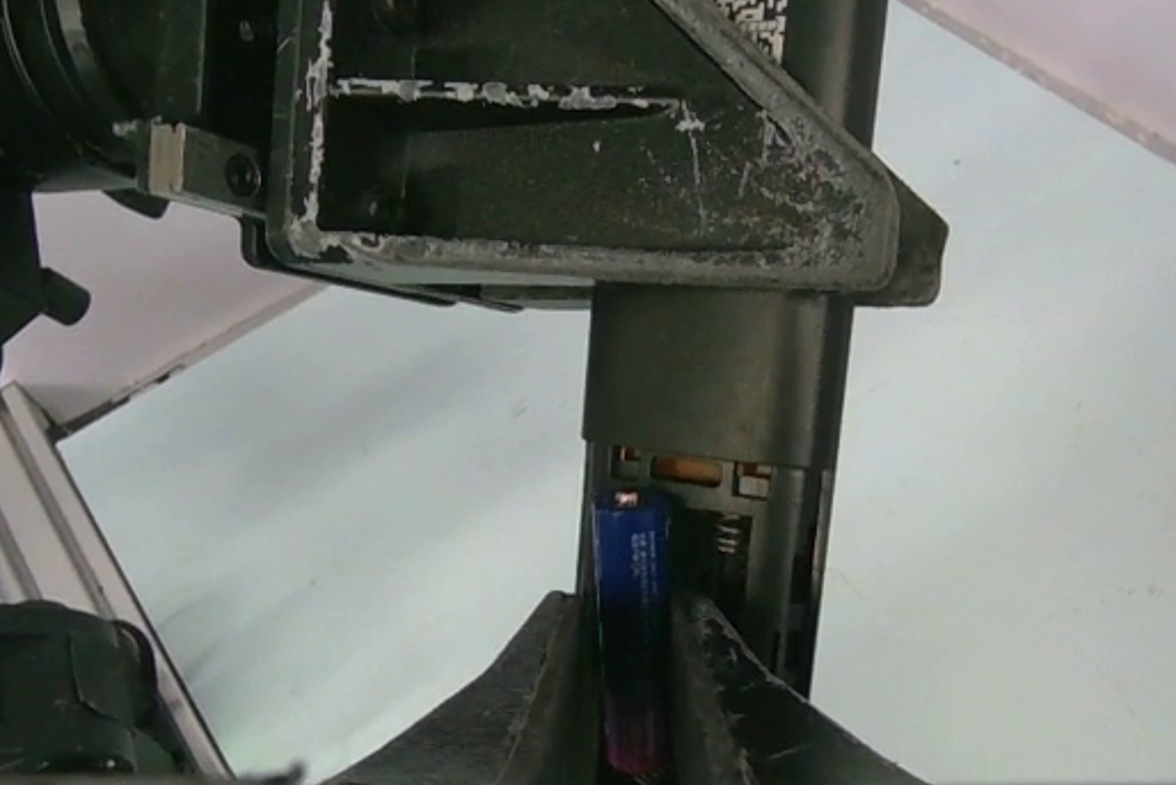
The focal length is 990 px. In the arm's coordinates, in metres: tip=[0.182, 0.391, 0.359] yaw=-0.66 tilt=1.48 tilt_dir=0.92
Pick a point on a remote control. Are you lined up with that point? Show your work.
Remote control: pixel (728, 392)
Spot straight below the gripper: (626, 611)
Error right in the image: about 0.016 m
Error up in the image: about 0.017 m
Image right, in the arm's axes = (cos(yaw), sin(yaw)) = (cos(-0.66), sin(-0.66)) = (0.790, -0.613)
Image up, in the arm's axes = (-sin(yaw), cos(yaw)) = (0.613, 0.790)
Move = error right * image right + error up * image up = 0.016 * (0.790, -0.613) + 0.017 * (0.613, 0.790) = (0.023, 0.004) m
Target = tip + move = (0.182, 0.391) + (0.023, 0.004) = (0.205, 0.395) m
Length of the move = sqrt(0.023^2 + 0.004^2) = 0.023 m
Lined up (within 0.02 m)? 0.023 >= 0.02, so no
